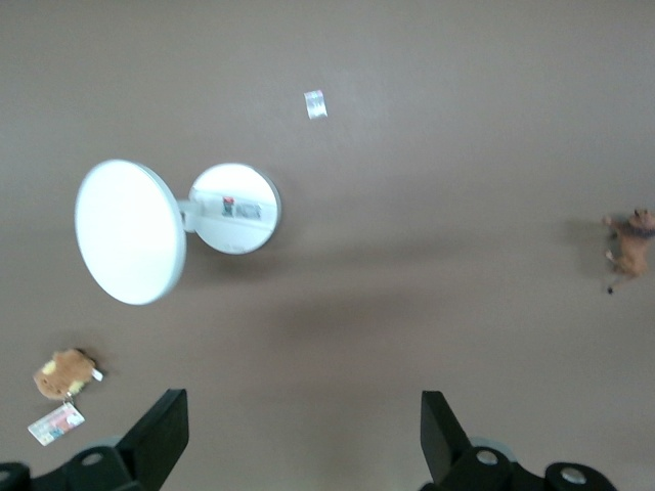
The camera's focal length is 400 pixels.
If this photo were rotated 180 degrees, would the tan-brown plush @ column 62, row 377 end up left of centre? no
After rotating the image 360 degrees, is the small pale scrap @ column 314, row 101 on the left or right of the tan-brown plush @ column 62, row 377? right
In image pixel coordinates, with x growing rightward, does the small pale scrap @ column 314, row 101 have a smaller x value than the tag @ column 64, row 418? no
